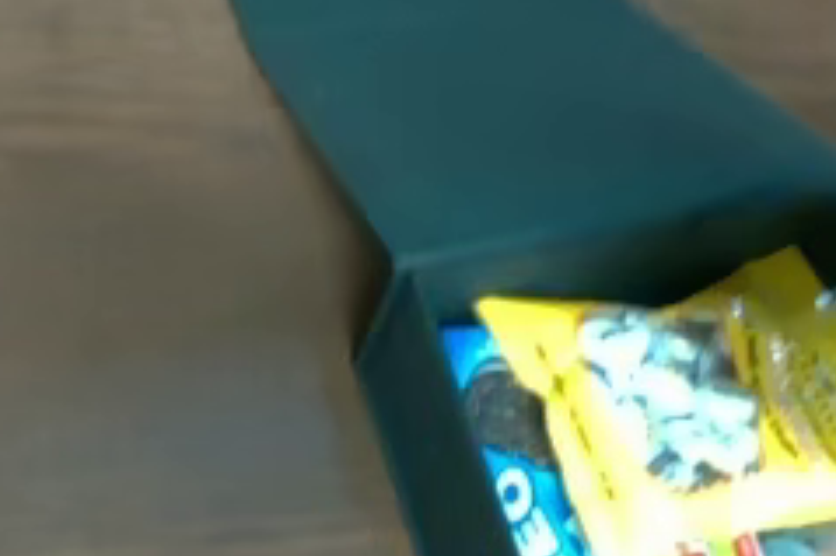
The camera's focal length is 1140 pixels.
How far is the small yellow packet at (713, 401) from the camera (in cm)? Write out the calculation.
True size ≈ 9.0 cm
Opposite edges: (690, 299), (744, 534)
Size in the image = √((744 − 690)² + (534 − 299)²) = 241 px
Distance from the camera = focal length × true size / size in the image = 1140 × 9.0 / 241 = 42.6 cm
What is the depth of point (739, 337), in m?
0.439
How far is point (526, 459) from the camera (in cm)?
39.5
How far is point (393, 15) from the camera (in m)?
0.542
